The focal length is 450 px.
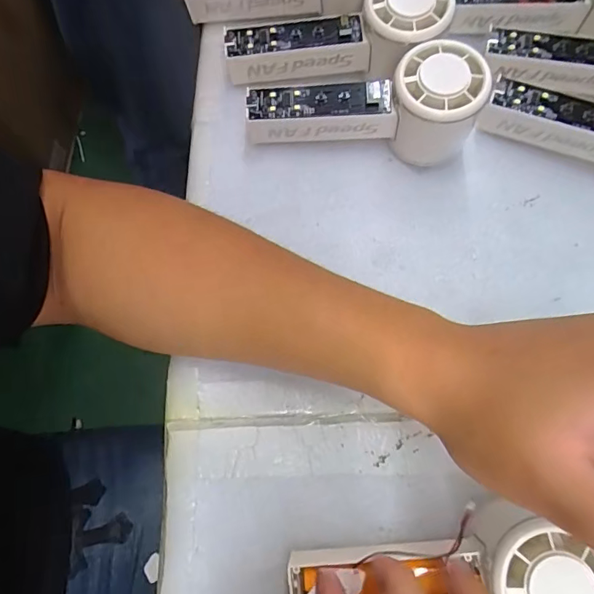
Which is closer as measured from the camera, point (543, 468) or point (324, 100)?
point (543, 468)

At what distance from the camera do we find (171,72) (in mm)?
587

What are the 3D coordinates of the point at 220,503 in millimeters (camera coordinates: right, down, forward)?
(-44, 117, 257)

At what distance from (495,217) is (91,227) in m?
0.262

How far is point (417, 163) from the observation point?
32.2 centimetres

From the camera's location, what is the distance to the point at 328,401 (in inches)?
10.92

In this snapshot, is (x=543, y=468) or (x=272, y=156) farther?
(x=272, y=156)

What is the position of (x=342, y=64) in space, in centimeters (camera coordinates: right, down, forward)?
(3.2, -16.5, 32.1)

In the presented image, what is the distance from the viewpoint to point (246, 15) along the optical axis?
343 millimetres

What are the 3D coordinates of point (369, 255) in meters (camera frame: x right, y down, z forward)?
(0.049, -0.028, 0.305)

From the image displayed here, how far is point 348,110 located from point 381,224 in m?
0.077

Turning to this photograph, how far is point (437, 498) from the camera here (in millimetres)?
263

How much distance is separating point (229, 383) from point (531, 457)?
17.5 cm

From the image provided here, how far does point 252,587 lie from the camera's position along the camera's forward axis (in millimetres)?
249

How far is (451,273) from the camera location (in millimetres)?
304

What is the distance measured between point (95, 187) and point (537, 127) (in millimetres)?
291

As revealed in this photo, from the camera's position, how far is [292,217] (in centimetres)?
31.3

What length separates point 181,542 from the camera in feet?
0.828

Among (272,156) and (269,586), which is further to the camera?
(272,156)

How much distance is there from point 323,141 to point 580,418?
0.238 meters

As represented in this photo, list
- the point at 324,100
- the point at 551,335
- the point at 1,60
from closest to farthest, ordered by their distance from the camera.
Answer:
the point at 551,335, the point at 324,100, the point at 1,60

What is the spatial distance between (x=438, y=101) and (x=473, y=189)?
77mm

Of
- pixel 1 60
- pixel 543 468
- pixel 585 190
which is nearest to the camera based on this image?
pixel 543 468
